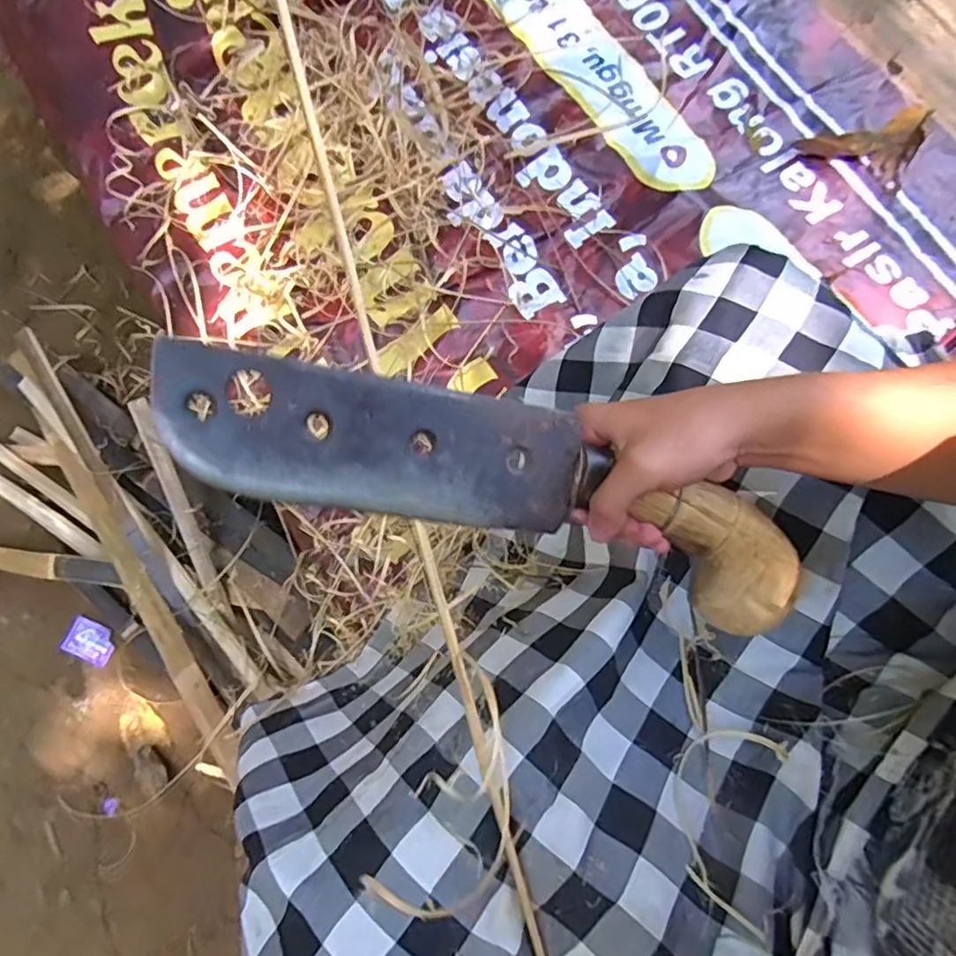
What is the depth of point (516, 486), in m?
0.311
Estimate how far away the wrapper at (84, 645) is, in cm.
100.3
